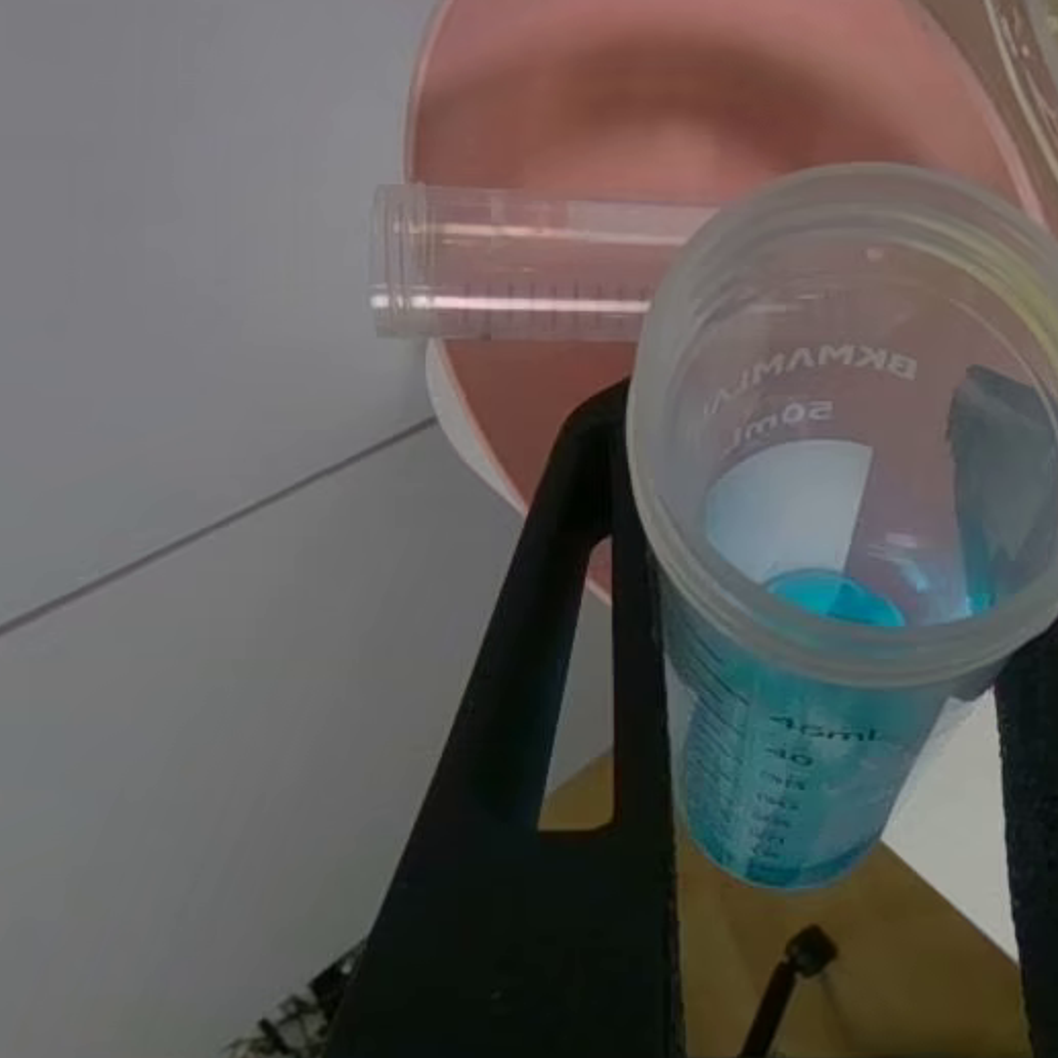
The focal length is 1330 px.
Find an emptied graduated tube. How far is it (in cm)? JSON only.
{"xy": [506, 267], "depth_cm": 25.5}
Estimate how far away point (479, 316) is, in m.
0.257
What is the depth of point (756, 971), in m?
1.961
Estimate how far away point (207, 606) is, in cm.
42.6
